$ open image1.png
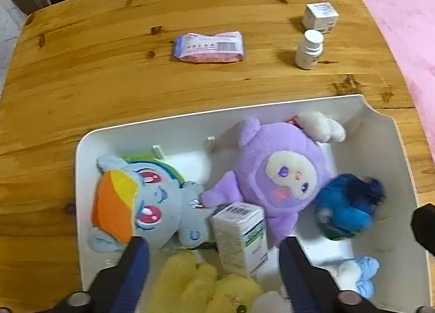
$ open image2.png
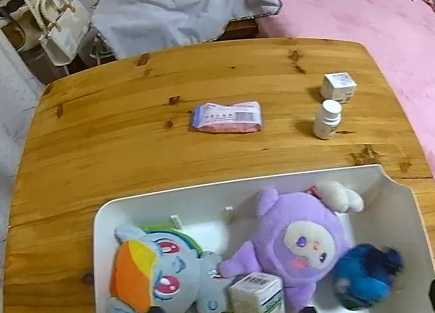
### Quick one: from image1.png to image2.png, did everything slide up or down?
down

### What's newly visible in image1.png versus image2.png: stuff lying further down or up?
down

